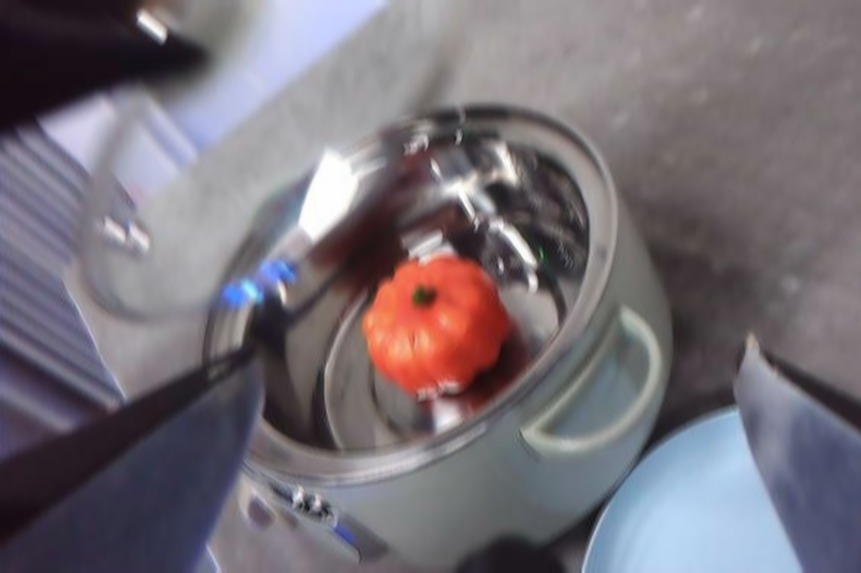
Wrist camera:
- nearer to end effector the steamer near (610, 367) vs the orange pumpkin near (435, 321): The steamer.
